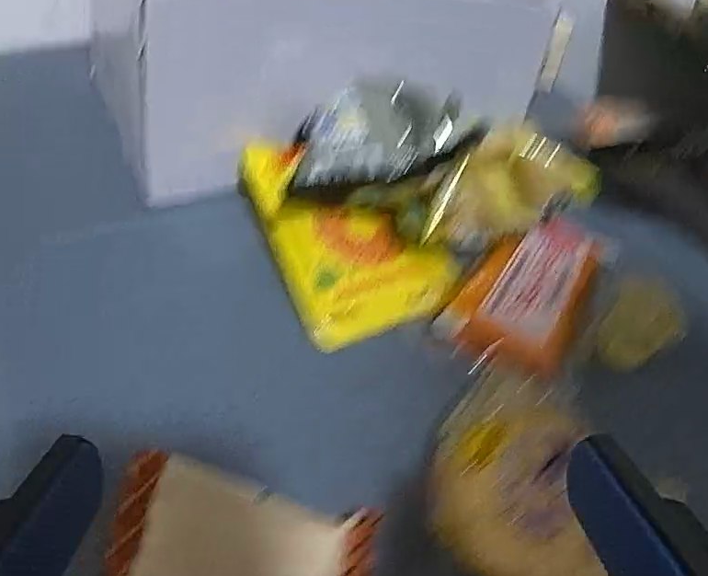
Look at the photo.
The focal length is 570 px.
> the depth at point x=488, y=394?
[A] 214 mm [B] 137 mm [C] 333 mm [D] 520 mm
A
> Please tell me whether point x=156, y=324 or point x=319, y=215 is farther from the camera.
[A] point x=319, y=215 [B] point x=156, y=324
A
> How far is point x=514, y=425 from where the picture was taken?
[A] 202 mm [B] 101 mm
A
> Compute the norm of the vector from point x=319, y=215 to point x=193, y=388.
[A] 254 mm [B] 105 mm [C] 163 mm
B
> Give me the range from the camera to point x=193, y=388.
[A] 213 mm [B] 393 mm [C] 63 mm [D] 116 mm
A
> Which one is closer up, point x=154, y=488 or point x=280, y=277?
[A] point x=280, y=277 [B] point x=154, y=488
B
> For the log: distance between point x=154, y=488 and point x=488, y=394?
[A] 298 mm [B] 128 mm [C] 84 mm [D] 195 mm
B
